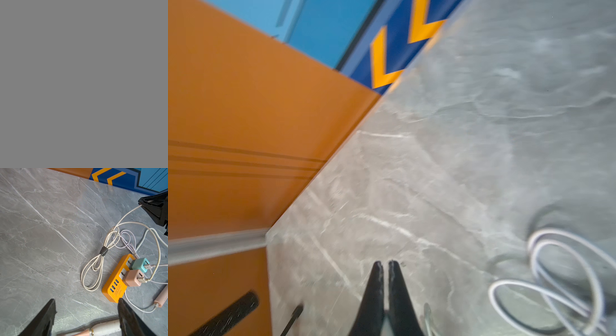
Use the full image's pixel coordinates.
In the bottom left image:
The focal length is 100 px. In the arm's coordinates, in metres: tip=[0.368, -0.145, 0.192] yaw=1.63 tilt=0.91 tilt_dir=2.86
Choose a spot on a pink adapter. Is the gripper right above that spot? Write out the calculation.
Pink adapter: pixel (133, 278)
Where the gripper would land: (60, 294)
Error right in the image ≈ 0.179 m
Error up in the image ≈ 0.038 m
Image right, in the arm's axes = (cos(yaw), sin(yaw)) = (cos(1.63), sin(1.63)) = (-0.059, 0.998)
Image up, in the arm's axes = (-sin(yaw), cos(yaw)) = (-0.998, -0.059)
Move = error right × image right + error up × image up = 0.179 × (-0.059, 0.998) + 0.038 × (-0.998, -0.059) = (-0.048, 0.176) m
Goal = tip + move = (0.368, -0.145) + (-0.048, 0.176) = (0.320, 0.031) m
Length of the move = √((-0.048)² + 0.176²) = 0.182 m
Lined up (within 0.02 m)? 0.182 ≥ 0.02, so no
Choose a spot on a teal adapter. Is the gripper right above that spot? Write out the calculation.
Teal adapter: pixel (140, 265)
Where the gripper would land: (60, 294)
Error right in the image ≈ 0.213 m
Error up in the image ≈ 0.074 m
Image right, in the arm's axes = (cos(yaw), sin(yaw)) = (cos(1.63), sin(1.63)) = (-0.059, 0.998)
Image up, in the arm's axes = (-sin(yaw), cos(yaw)) = (-0.998, -0.059)
Move = error right × image right + error up × image up = 0.213 × (-0.059, 0.998) + 0.074 × (-0.998, -0.059) = (-0.086, 0.208) m
Goal = tip + move = (0.368, -0.145) + (-0.086, 0.208) = (0.282, 0.063) m
Length of the move = √((-0.086)² + 0.208²) = 0.225 m
Lined up (within 0.02 m)? 0.225 ≥ 0.02, so no
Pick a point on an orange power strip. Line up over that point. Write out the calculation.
Orange power strip: pixel (115, 285)
Where the gripper would land: (60, 294)
Error right in the image ≈ 0.150 m
Error up in the image ≈ 0.022 m
Image right, in the arm's axes = (cos(yaw), sin(yaw)) = (cos(1.63), sin(1.63)) = (-0.059, 0.998)
Image up, in the arm's axes = (-sin(yaw), cos(yaw)) = (-0.998, -0.059)
Move = error right × image right + error up × image up = 0.150 × (-0.059, 0.998) + 0.022 × (-0.998, -0.059) = (-0.031, 0.148) m
Goal = tip + move = (0.368, -0.145) + (-0.031, 0.148) = (0.337, 0.003) m
Length of the move = √((-0.031)² + 0.148²) = 0.151 m
Lined up to begin with (within 0.02 m)? 0.151 ≥ 0.02, so no
